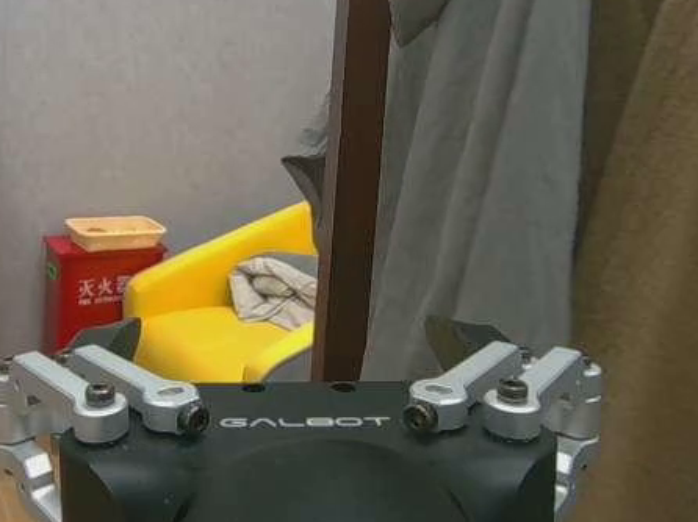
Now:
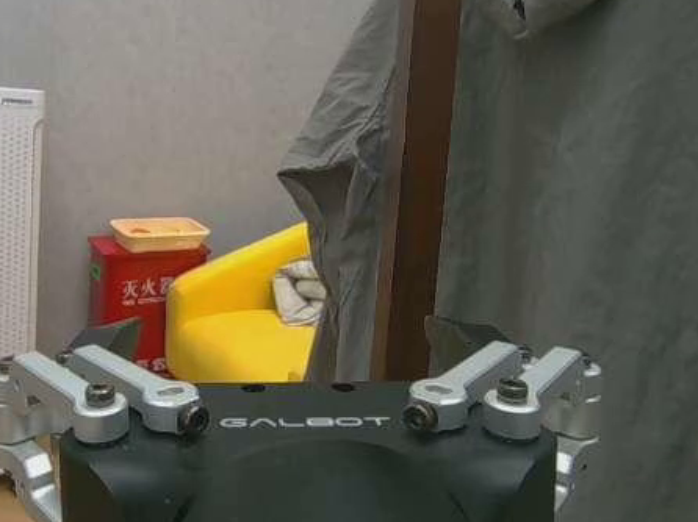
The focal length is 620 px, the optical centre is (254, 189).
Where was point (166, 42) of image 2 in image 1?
[121, 41]
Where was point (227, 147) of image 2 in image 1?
[184, 145]
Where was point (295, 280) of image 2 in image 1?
[251, 277]
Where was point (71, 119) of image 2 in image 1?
[24, 117]
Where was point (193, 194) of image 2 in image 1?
[149, 192]
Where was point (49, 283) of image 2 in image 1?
[3, 283]
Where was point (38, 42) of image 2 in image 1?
out of view
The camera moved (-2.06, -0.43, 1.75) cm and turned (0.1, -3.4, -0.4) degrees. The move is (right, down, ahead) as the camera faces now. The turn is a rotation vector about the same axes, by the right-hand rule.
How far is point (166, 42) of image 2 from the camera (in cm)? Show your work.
Match in image 1: (121, 41)
Lens distortion: small
Without the rotation = (121, 41) rotated by (-0.1, 3.4, 0.4) degrees = (160, 43)
Parallax in x = 160 − 166 = -6 px, too small to triangulate
Depth ≈ 188.5 cm
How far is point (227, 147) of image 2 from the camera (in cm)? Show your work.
Match in image 1: (184, 145)
Lens distortion: small
Without the rotation = (184, 145) rotated by (-0.1, 3.4, 0.4) degrees = (221, 146)
Parallax in x = 221 − 227 = -6 px, too small to triangulate
Depth ≈ 202.9 cm
